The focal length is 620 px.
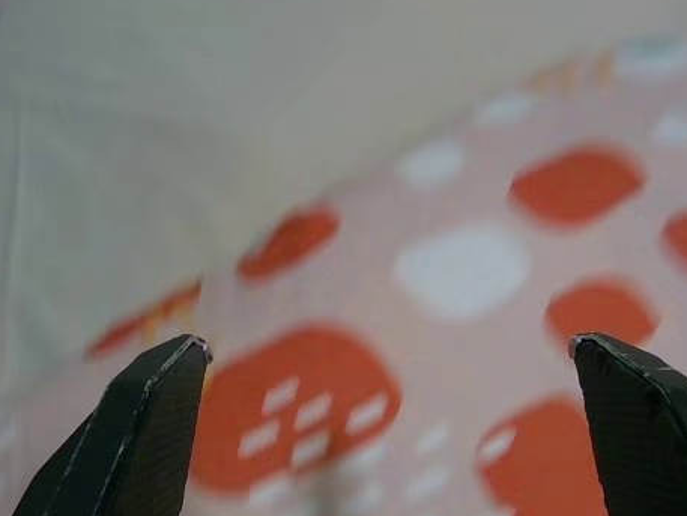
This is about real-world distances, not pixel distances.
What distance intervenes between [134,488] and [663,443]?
6.9 centimetres

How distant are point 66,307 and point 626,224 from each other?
0.33 meters

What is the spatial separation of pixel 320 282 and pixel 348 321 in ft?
0.09

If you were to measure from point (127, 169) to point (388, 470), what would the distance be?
0.31 m

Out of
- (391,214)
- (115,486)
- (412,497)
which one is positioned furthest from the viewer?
(391,214)

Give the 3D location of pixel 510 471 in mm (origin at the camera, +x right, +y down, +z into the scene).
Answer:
(64, 81, 223)

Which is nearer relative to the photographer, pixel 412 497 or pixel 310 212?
pixel 412 497

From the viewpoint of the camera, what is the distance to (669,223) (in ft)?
0.96

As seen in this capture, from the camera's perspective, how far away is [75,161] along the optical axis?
0.46 m

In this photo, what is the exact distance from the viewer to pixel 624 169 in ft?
1.03

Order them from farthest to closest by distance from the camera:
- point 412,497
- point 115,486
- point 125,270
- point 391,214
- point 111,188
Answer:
point 111,188 → point 125,270 → point 391,214 → point 412,497 → point 115,486

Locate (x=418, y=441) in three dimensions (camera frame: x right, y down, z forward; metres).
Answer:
(0.030, 0.073, 0.233)

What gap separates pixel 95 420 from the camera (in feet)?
0.25

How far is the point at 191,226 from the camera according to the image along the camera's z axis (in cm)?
40.3

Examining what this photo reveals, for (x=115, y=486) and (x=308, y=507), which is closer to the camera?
(x=115, y=486)

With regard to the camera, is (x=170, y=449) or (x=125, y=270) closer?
(x=170, y=449)

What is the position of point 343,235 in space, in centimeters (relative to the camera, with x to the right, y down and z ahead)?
(0.1, -1.1, 30.6)

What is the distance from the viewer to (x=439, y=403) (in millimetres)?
241

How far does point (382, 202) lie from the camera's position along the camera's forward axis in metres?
0.32

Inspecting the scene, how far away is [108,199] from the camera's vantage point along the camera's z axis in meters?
0.43

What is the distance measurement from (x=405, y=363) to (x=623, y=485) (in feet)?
0.54

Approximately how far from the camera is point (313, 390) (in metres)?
0.25

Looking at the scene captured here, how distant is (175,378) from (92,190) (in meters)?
0.39
